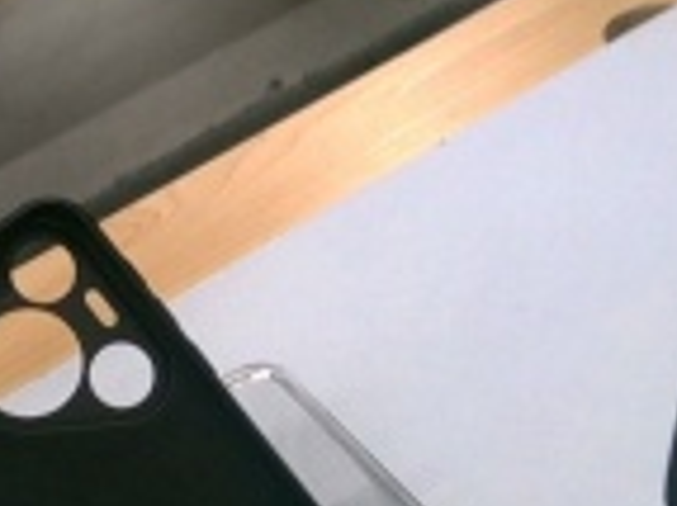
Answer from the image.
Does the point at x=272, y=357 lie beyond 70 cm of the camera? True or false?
false

